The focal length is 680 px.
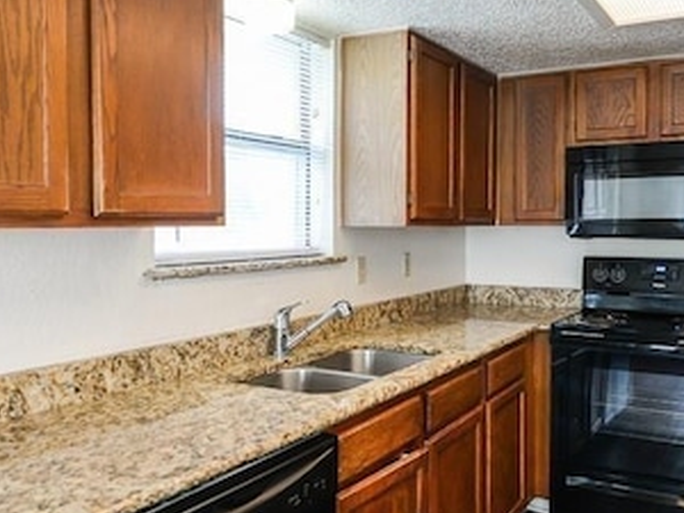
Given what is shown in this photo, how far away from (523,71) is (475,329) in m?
1.35

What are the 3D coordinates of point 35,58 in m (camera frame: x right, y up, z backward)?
(-0.60, 0.40, -1.40)

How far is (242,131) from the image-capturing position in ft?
8.03

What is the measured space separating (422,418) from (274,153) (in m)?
1.13

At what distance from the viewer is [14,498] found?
1.22 m

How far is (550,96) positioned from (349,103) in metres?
1.11

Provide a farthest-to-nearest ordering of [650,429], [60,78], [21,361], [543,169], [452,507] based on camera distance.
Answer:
[543,169], [650,429], [452,507], [21,361], [60,78]

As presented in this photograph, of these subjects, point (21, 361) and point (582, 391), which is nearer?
point (21, 361)

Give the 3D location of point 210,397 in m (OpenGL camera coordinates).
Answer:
(-0.34, -0.37, -1.88)

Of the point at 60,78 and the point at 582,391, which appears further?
the point at 582,391

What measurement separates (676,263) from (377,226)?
1470 millimetres

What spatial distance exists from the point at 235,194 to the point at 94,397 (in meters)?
0.88

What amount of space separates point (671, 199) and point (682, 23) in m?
0.82

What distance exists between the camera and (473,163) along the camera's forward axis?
3220mm

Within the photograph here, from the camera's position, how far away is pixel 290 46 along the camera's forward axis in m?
2.66

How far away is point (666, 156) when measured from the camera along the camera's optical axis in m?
2.89

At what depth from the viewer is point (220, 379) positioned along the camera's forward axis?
83.4 inches

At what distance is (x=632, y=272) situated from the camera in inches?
127

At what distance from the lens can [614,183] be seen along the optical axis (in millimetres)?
3053

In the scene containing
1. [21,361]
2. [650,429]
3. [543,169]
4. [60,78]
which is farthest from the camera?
[543,169]

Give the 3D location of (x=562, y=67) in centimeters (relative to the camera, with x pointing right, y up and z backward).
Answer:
(108, 93, -319)

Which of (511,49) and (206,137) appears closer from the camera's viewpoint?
(206,137)

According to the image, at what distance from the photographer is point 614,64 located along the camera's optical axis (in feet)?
10.1
